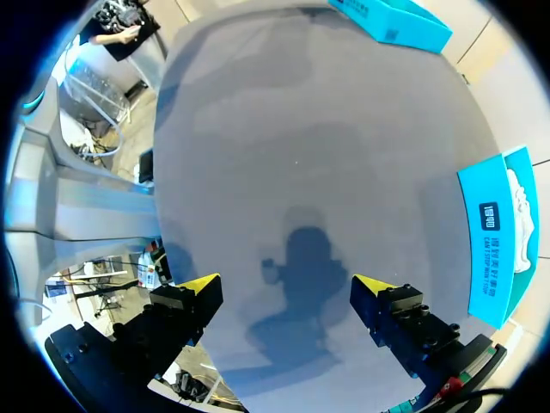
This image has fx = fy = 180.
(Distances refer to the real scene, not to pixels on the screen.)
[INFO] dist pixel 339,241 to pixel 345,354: 23.6 centimeters.
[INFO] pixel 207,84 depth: 32.3 centimeters.
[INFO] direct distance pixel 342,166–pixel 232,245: 22.7 centimeters.
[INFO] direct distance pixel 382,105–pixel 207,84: 39.4 centimeters.
